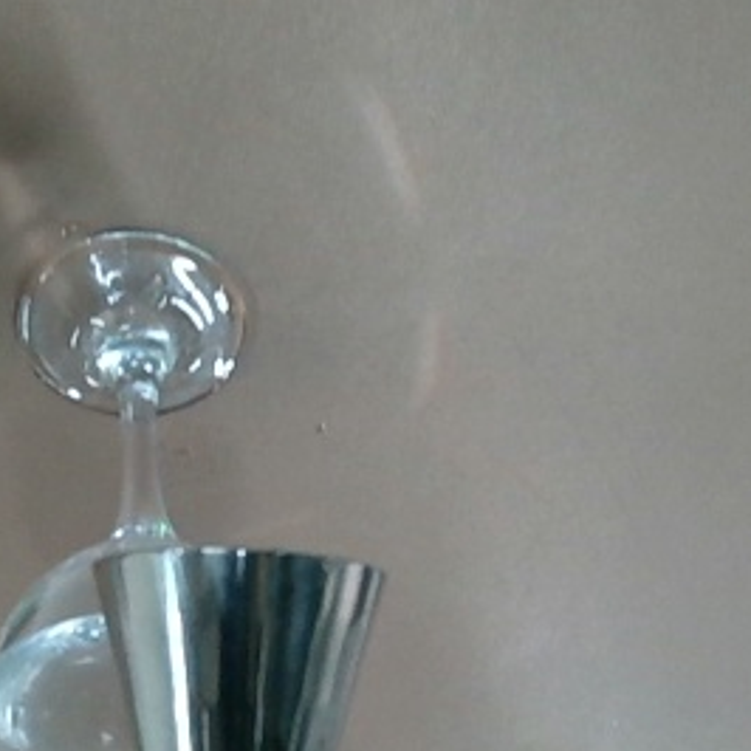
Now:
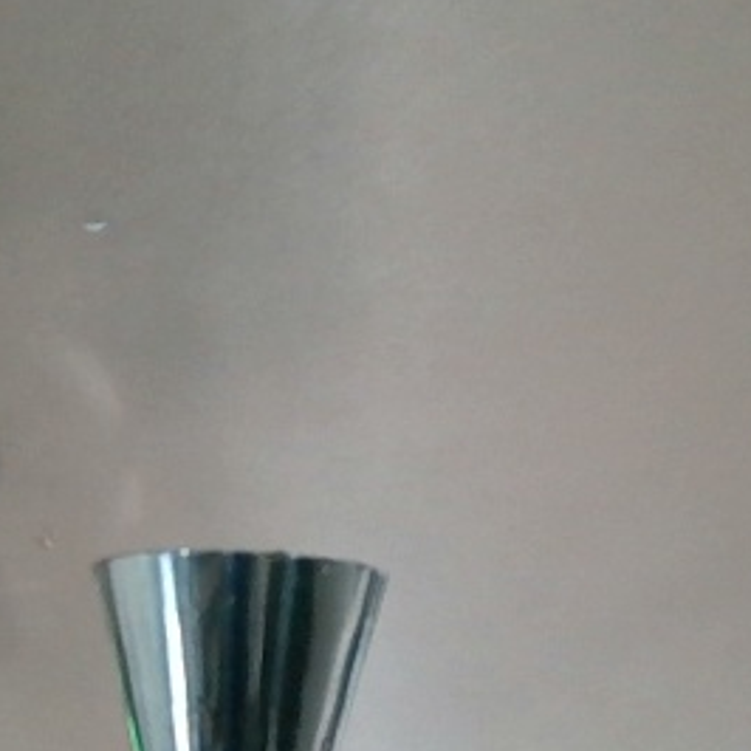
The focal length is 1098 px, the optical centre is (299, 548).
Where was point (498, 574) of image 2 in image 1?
out of view
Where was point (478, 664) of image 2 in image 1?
out of view
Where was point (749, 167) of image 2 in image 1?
out of view
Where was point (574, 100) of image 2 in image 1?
out of view
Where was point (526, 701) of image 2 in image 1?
out of view
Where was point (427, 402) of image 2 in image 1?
out of view
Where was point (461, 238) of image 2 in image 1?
out of view
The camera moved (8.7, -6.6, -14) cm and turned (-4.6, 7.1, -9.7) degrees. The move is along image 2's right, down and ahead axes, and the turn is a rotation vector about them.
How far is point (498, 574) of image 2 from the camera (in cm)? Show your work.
Same point in image 1: out of view, so can't triangulate
Depth ≈ 55.9 cm
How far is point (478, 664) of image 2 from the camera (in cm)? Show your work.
Same point in image 1: out of view, so can't triangulate
Depth ≈ 64.7 cm
